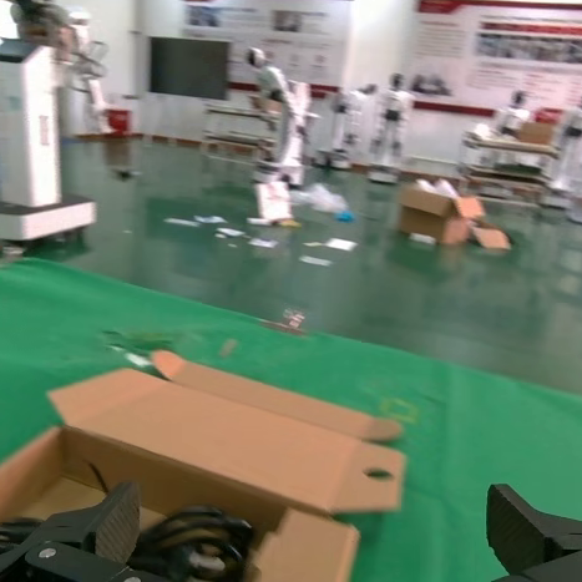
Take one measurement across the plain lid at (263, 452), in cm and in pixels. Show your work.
Actual size ~ 32.0 cm
Edges: (62, 388), (399, 495)
Size in the image = sqrt((399 - 62)**2 + (495 - 388)**2) = 354 px
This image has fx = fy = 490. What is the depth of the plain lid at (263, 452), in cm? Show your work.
Distance = focal length * actual size / size in the image = 490 * 32.0 / 354 = 44.3 cm
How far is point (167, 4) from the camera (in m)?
5.776
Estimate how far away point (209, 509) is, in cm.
35.4
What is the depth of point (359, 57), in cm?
562.1
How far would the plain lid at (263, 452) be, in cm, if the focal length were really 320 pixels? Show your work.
Distance = focal length * actual size / size in the image = 320 * 32.0 / 354 = 28.9 cm
